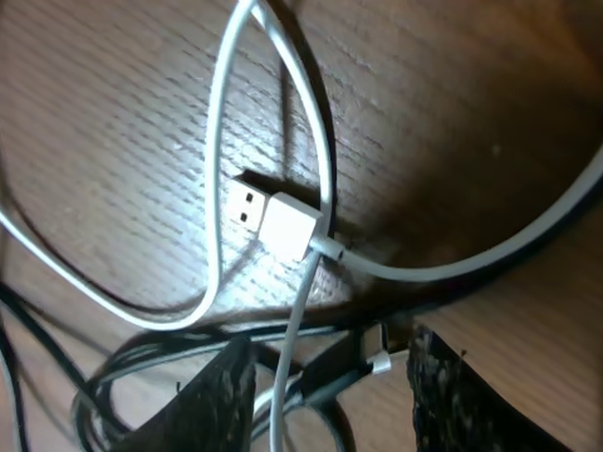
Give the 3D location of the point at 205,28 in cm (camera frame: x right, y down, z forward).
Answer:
(-2.3, -4.7, 9.8)

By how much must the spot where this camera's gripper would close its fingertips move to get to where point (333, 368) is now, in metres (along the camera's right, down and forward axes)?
(0.004, 0.004, 0.016)

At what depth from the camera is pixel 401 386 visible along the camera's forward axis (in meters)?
0.067

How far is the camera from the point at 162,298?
0.454ft

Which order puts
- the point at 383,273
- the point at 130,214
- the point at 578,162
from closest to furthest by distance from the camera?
the point at 578,162, the point at 383,273, the point at 130,214

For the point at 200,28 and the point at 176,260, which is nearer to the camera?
the point at 200,28

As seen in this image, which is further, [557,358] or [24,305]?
[24,305]

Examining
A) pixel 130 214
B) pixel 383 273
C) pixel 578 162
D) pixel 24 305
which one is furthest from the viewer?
pixel 24 305

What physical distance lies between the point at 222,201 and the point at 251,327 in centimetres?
4.2

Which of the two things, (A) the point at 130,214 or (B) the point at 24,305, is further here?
(B) the point at 24,305

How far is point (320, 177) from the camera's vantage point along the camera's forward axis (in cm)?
10.2

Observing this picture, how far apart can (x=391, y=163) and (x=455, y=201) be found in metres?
0.018

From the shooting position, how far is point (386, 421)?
13.1 centimetres

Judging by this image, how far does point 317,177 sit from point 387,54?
34mm

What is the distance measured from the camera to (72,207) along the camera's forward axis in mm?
134

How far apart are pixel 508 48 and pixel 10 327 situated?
199 mm

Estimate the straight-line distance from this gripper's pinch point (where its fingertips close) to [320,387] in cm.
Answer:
1.8

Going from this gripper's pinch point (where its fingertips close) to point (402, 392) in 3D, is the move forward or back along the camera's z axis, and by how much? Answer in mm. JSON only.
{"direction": "back", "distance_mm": 30}

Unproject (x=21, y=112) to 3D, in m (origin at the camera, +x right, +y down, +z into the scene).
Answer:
(-0.083, -0.034, 0.124)

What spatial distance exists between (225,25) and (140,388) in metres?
0.137

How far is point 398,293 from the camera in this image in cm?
11.1

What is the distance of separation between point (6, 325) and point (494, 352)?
0.602 ft

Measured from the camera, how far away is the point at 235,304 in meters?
0.130

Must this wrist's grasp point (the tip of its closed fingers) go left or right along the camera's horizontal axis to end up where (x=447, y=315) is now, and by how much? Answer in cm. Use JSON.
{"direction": "right", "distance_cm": 3.5}

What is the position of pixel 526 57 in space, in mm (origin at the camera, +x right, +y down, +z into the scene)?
(46, -34, 80)

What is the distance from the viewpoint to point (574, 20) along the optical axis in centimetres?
7.5

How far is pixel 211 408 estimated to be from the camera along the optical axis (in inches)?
2.47
